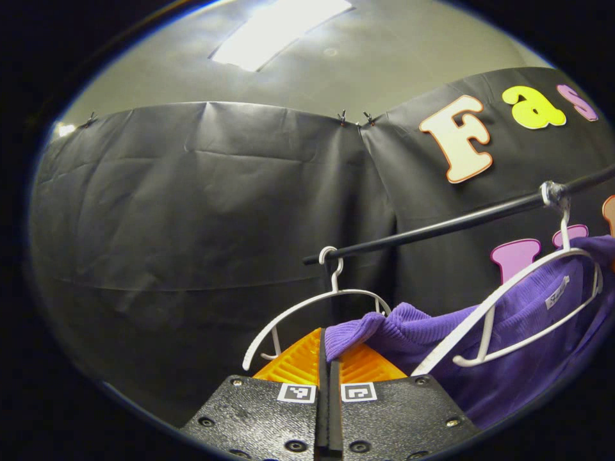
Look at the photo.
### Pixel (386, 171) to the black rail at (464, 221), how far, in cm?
About 59.2 cm.

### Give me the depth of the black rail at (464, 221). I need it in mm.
179 mm.

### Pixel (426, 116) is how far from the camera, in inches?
Maybe 22.2 in.

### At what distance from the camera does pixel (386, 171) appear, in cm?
70.5 cm from the camera.

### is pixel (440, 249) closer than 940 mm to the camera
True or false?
true

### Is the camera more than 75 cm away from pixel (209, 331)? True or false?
false

